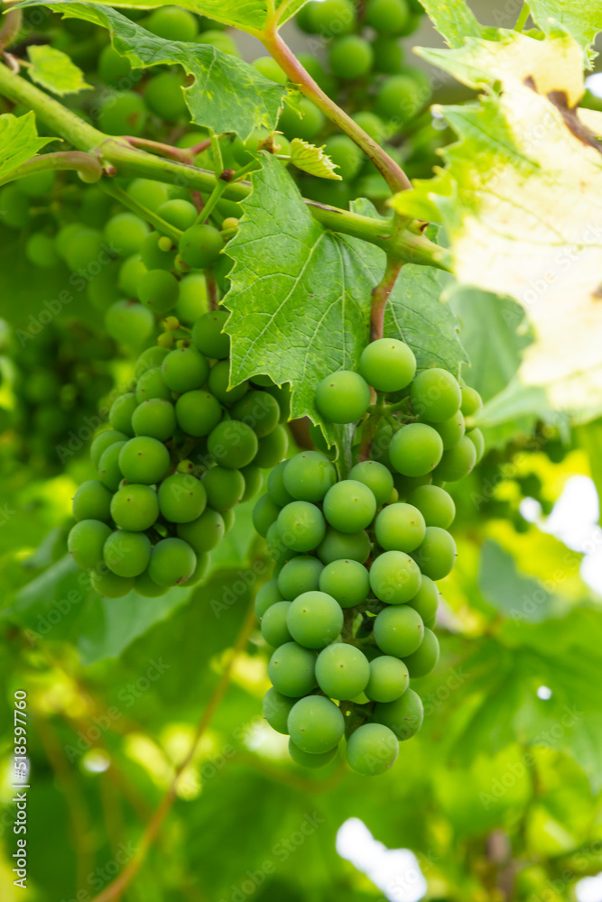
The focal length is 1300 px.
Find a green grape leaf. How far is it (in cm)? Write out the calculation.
Location: (319, 295)
Endpoints: (235, 238), (457, 371)
Size in the image = √((457 - 235)² + (371 - 238)²) = 259 px
Real size ≈ 7.7 cm
Distance from the camera = focal length × real size / size in the image = 1300 × 7.7 / 259 = 38.6 cm
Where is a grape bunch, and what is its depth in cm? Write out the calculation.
Location: (362, 562)
Endpoints: (322, 764), (405, 345)
Size in the image = √((405 - 322)² + (764 - 345)²) = 427 px
Real size ≈ 12.0 cm
Distance from the camera = focal length × real size / size in the image = 1300 × 12.0 / 427 = 36.5 cm
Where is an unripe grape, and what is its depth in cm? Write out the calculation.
Location: (372, 750)
Endpoints: (356, 772), (388, 728)
Size in the image = √((388 - 356)² + (772 - 728)²) = 54 px
Real size ≈ 1.5 cm
Distance from the camera = focal length × real size / size in the image = 1300 × 1.5 / 54 = 36.1 cm
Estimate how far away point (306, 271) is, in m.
0.393
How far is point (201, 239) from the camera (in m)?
0.407
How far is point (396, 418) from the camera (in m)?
0.385
